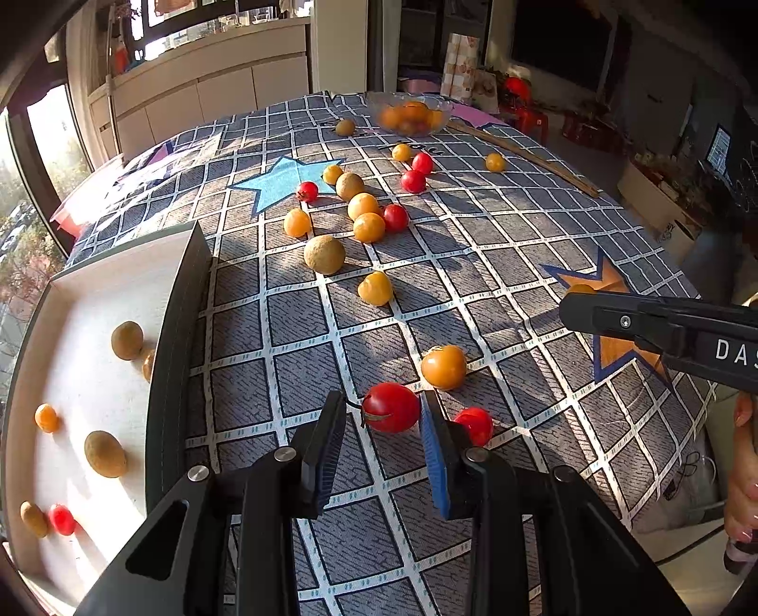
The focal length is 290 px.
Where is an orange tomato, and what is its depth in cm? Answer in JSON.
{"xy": [443, 366], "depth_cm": 13.6}
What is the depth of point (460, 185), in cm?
26.5
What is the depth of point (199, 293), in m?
0.170
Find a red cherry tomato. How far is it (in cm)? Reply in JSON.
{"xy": [391, 407], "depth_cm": 11.0}
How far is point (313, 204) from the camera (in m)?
0.238
